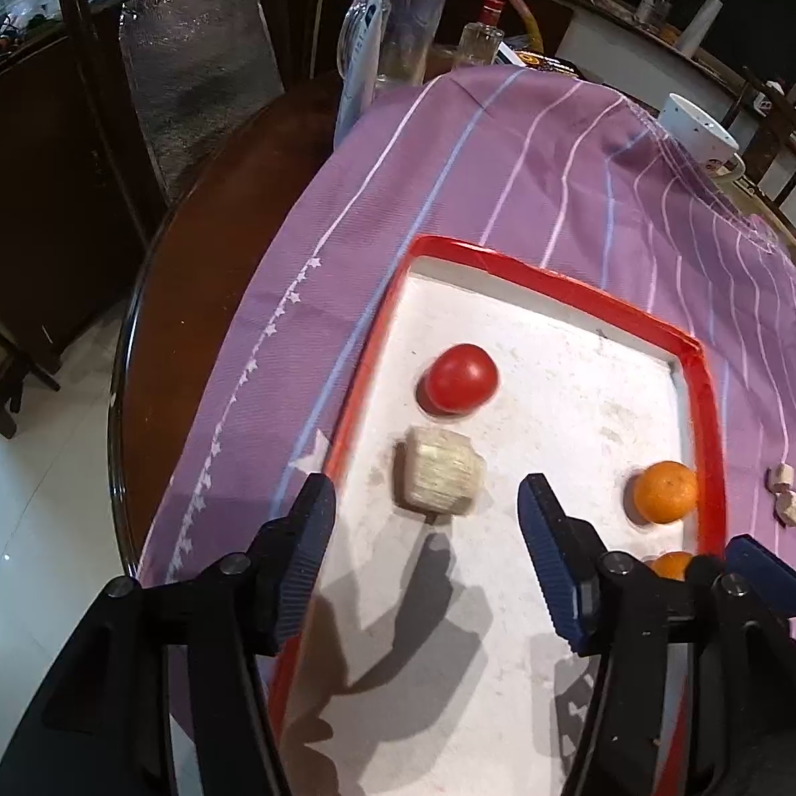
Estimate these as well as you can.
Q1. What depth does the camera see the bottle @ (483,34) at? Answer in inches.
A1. 15.9 in or so.

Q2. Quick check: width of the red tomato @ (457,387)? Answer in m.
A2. It measures about 0.041 m.

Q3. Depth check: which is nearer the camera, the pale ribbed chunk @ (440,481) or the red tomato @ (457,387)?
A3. The closer one is the pale ribbed chunk.

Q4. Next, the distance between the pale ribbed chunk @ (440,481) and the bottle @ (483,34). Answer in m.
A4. roughly 0.554 m

